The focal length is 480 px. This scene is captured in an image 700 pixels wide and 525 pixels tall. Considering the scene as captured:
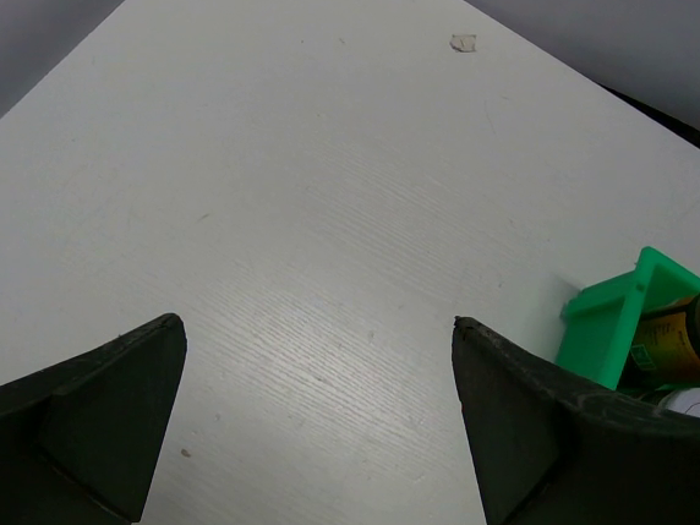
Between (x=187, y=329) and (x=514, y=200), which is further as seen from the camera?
(x=514, y=200)

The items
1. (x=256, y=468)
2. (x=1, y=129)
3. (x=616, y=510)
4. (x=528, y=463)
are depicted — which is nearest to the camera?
(x=616, y=510)

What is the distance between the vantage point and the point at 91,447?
9.0 centimetres

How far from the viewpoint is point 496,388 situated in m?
0.109

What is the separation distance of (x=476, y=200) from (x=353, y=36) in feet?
0.636

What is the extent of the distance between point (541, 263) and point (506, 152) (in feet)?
0.359

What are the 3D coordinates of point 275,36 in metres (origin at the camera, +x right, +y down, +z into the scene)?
(-0.067, -0.205, 0.435)

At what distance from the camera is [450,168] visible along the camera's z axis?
0.431 meters

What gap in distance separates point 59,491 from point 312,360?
0.271 metres

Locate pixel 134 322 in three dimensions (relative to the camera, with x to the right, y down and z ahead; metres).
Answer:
(-0.150, 0.042, 0.328)

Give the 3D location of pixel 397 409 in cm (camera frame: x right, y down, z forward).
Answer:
(3.4, 10.7, 35.0)

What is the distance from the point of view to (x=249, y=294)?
353mm

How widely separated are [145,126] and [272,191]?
11.3 centimetres

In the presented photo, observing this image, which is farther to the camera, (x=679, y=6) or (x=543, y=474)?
(x=679, y=6)

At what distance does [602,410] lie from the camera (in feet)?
0.250

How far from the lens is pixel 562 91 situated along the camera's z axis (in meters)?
0.492

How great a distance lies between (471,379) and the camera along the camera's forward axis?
0.421 ft

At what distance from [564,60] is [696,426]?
56.0cm

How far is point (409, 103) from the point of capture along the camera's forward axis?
1.455 ft

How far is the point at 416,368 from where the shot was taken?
14.32 inches

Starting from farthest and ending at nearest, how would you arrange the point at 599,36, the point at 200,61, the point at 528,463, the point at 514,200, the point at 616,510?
1. the point at 599,36
2. the point at 514,200
3. the point at 200,61
4. the point at 528,463
5. the point at 616,510

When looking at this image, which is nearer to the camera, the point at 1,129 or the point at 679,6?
the point at 1,129

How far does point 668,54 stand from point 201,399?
1.776ft
